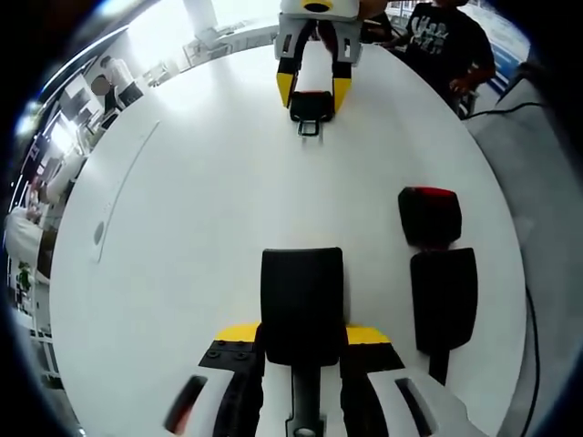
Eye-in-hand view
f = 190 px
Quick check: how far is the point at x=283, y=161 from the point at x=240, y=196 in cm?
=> 5.3cm.
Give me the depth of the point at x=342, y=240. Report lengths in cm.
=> 14.3cm.
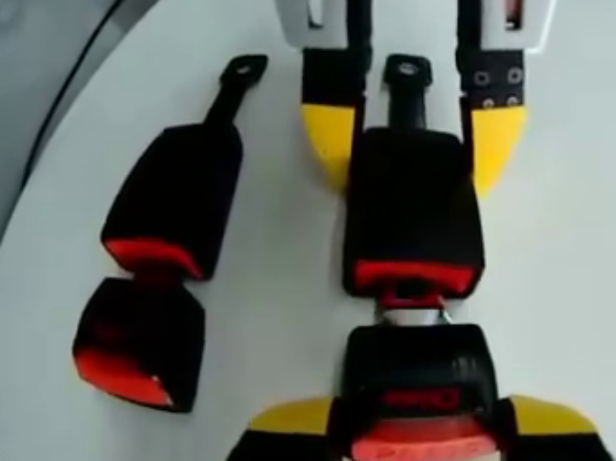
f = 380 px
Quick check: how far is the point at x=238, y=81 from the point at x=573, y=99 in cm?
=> 21.5cm.
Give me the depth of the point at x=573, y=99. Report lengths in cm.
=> 19.3cm.
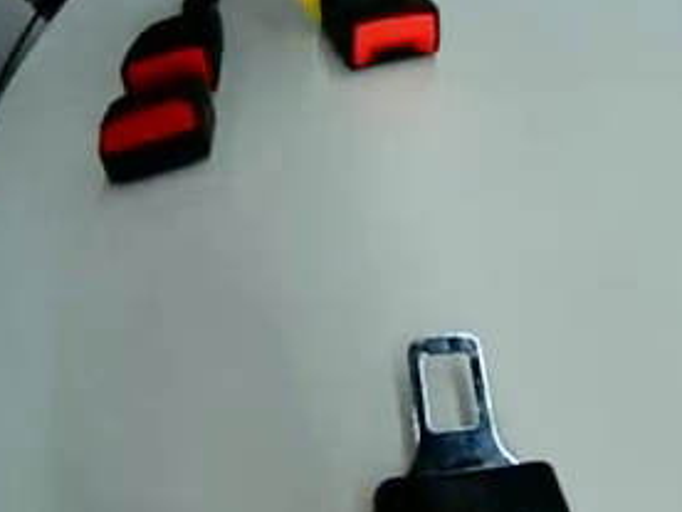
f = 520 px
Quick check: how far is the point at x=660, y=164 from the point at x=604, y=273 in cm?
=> 7.8cm.
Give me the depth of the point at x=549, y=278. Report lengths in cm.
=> 17.3cm.
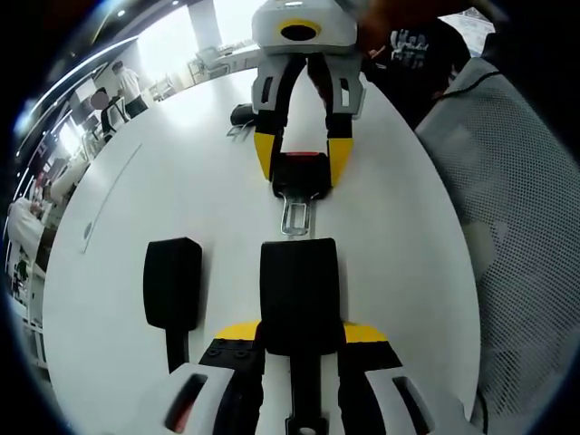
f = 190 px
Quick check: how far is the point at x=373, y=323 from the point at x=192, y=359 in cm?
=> 15.3cm.
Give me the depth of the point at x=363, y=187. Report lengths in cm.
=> 18.6cm.
